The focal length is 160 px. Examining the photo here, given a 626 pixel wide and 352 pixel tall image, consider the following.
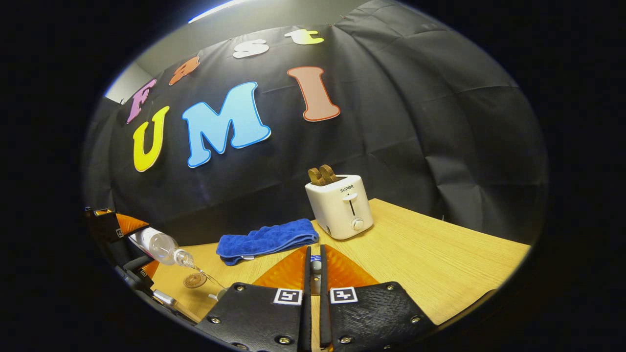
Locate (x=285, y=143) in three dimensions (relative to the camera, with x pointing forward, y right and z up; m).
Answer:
(0.576, -0.106, 0.163)

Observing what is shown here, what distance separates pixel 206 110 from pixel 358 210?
2.357 ft

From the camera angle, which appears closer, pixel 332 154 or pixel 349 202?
pixel 349 202

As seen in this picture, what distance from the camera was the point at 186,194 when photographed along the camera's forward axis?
0.495 metres

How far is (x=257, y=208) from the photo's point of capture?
0.567m

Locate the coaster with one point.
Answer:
(194,280)

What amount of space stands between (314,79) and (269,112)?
29.1 centimetres

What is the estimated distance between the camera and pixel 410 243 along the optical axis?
0.848 feet

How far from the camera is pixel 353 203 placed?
0.367m

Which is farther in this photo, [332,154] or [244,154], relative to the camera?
[332,154]

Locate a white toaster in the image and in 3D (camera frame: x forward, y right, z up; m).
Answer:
(340, 205), at (0.362, 0.063, -0.067)

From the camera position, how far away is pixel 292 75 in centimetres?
56.3

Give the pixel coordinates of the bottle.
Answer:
(161, 247)

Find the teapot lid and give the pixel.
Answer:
(316, 267)

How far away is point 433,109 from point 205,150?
89.8 cm

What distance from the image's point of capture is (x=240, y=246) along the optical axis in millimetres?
405

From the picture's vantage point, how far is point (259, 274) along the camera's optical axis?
0.971 feet

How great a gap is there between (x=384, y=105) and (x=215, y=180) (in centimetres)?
78.0

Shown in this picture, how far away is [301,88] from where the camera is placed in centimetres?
57.7

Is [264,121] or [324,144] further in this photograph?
[324,144]

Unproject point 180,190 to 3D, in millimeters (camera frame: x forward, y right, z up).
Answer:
(487, -564, -48)
